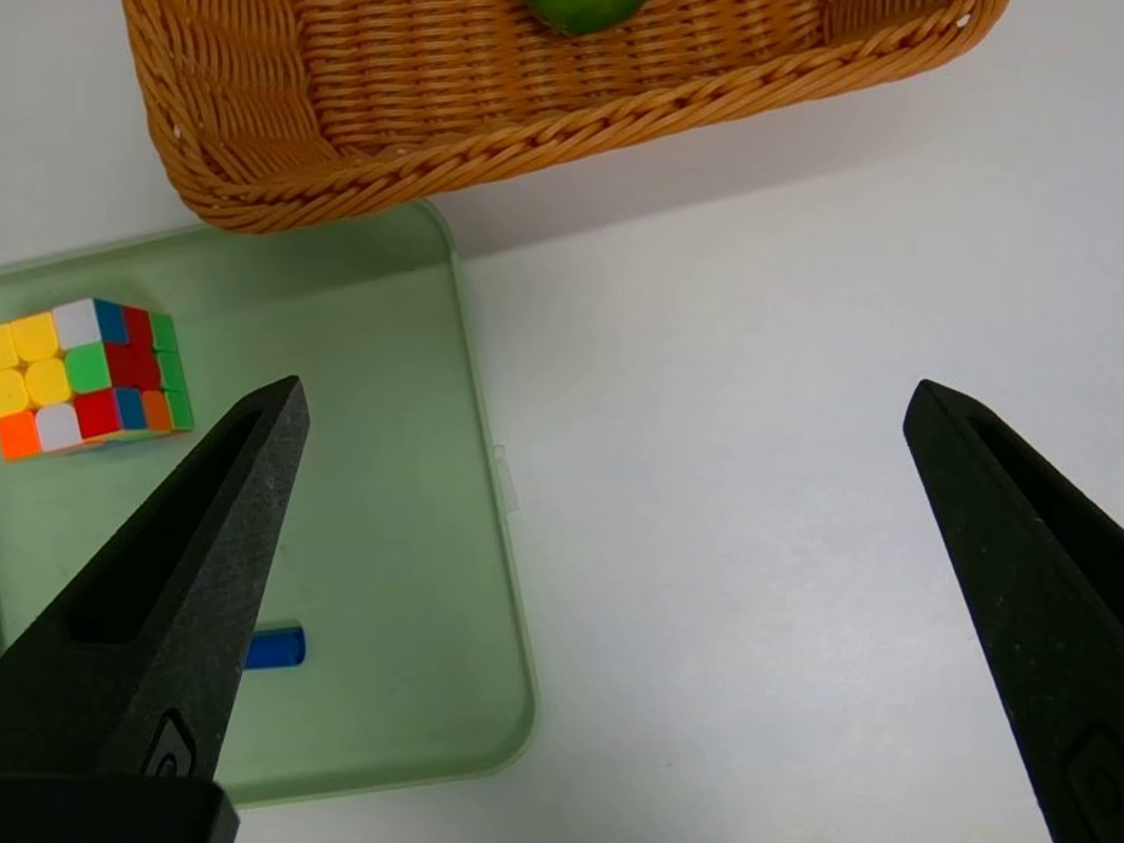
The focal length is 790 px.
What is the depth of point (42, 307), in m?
0.375
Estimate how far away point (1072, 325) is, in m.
0.334
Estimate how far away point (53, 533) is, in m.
0.380
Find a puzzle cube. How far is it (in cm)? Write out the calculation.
Pixel: (79, 361)
Opposite edges: (67, 303), (95, 446)
Span in pixels = sqrt((95 - 67)**2 + (446 - 303)**2) = 146 px
True span ~ 5.8 cm
Distance from the camera = focal length * true span / span in pixels = 790 * 5.8 / 146 = 31.4 cm
